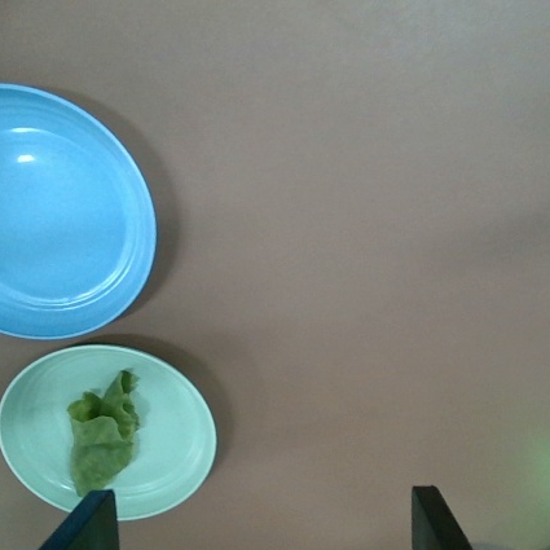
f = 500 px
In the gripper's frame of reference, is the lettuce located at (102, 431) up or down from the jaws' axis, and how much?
down 80 mm
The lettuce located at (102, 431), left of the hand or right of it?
left
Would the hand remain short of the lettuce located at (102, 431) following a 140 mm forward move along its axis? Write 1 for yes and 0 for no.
1
